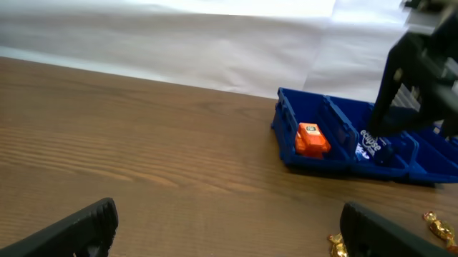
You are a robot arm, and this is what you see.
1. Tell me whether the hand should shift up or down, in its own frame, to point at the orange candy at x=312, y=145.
down
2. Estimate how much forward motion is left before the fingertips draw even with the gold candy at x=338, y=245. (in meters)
0.119 m
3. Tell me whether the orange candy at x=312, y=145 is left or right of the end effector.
right
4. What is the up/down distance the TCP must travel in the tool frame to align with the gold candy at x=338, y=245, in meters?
down: 0.171 m
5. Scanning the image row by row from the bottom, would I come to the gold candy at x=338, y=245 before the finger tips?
yes
